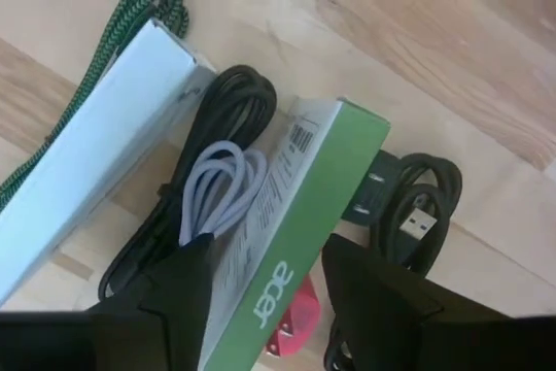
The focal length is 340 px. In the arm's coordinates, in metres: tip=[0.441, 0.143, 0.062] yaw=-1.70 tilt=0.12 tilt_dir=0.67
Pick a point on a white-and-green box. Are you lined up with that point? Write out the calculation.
White-and-green box: pixel (304, 217)
Spot straight below the gripper: (271, 244)
Error right in the image ≈ 0.008 m
Error up in the image ≈ 0.013 m
Image right, in the arm's axes = (cos(yaw), sin(yaw)) = (cos(-1.70), sin(-1.70)) = (-0.129, -0.992)
Image up, in the arm's axes = (-sin(yaw), cos(yaw)) = (0.992, -0.129)
Move = error right × image right + error up × image up = 0.008 × (-0.129, -0.992) + 0.013 × (0.992, -0.129) = (0.012, -0.010) m
Goal = tip + move = (0.441, 0.143) + (0.012, -0.010) = (0.453, 0.133) m
Length of the move = √(0.012² + (-0.010)²) = 0.016 m
Lined up (within 0.02 m)? 0.016 < 0.02, so yes
